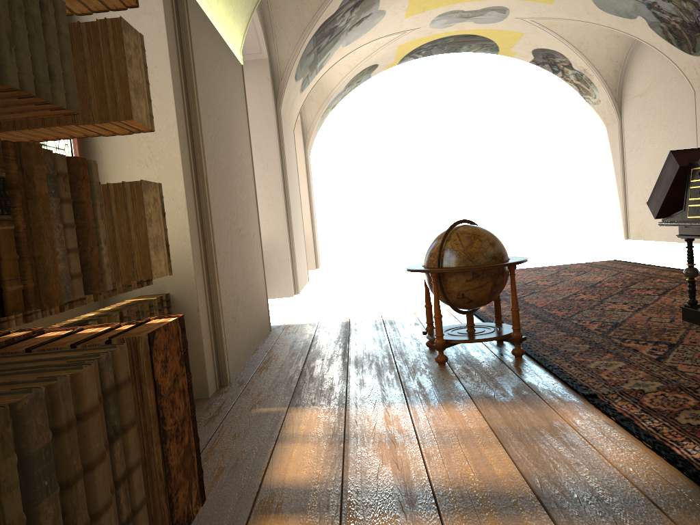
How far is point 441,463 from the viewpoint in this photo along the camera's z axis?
3.72m

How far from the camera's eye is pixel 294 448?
4200 mm

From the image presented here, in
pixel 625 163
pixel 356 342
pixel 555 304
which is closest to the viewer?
pixel 356 342

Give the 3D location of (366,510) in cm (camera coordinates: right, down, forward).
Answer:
(9, 125, 320)

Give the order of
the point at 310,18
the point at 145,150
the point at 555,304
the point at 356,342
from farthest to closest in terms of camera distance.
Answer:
the point at 310,18, the point at 555,304, the point at 356,342, the point at 145,150

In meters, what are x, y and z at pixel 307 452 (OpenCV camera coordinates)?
(-0.28, 1.21, 4.10)

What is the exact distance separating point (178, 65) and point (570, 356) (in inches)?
185

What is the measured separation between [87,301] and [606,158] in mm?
22302

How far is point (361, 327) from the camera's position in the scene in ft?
29.0

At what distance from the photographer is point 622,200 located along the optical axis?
2164cm

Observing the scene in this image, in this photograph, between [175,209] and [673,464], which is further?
[175,209]

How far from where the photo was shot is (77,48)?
157 centimetres

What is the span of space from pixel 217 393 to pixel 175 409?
4.34 meters

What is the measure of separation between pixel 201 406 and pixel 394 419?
6.21ft

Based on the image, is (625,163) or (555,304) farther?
(625,163)

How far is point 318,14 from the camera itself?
12.8m

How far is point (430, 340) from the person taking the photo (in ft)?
21.0

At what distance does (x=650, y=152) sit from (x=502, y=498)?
1927 centimetres

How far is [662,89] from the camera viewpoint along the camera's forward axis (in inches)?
726

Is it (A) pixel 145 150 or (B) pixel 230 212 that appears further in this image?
(B) pixel 230 212

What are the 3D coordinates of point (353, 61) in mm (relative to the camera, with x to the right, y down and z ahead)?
(122, -6944, 19719)

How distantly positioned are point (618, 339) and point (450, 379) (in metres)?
2.12

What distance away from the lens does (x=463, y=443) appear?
4018 mm
